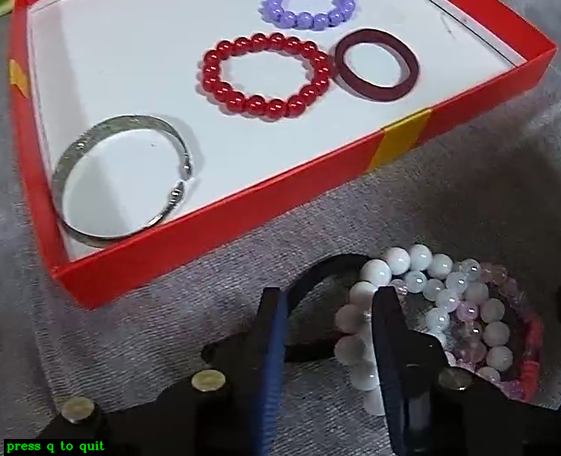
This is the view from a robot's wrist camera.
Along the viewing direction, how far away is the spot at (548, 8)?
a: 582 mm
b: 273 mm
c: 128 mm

b: 273 mm

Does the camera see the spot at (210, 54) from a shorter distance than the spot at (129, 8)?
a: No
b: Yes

b: Yes

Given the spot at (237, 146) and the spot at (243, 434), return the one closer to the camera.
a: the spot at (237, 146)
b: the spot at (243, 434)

b: the spot at (243, 434)

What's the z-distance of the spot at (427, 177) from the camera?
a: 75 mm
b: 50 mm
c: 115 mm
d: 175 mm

d: 175 mm

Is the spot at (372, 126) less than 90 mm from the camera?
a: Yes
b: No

b: No

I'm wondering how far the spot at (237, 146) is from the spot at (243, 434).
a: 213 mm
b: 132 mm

b: 132 mm

